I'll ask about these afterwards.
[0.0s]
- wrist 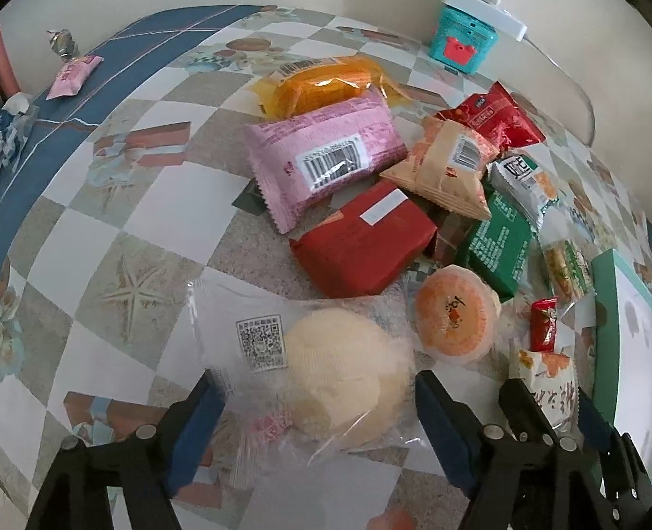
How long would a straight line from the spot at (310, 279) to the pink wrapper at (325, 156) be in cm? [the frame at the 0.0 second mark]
6.4 centimetres
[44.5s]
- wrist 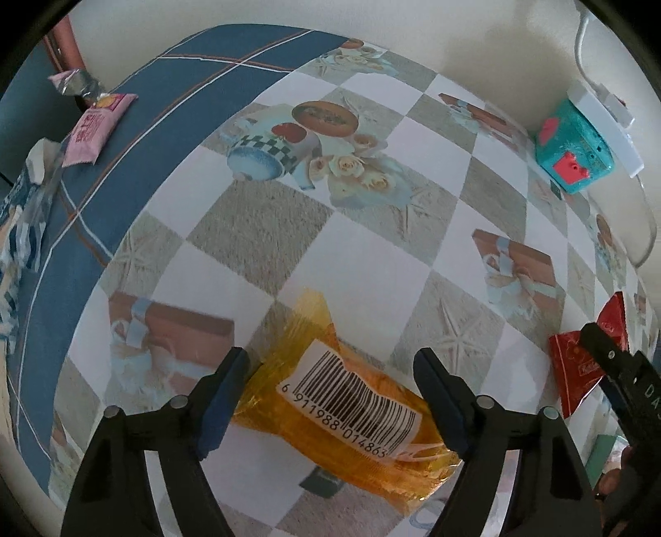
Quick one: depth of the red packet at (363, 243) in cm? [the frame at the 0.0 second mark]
13.1 centimetres
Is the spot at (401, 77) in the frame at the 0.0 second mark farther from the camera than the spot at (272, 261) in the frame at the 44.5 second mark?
yes
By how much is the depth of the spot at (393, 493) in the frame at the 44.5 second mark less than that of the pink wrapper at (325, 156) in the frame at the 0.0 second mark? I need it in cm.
5.2 centimetres
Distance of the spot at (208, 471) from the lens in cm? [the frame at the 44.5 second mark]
9.9 centimetres
